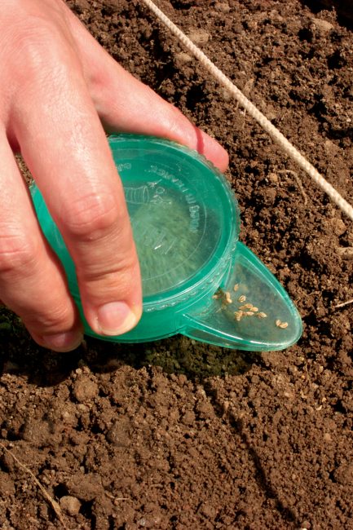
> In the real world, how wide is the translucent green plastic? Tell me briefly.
Close to 2.4 inches.
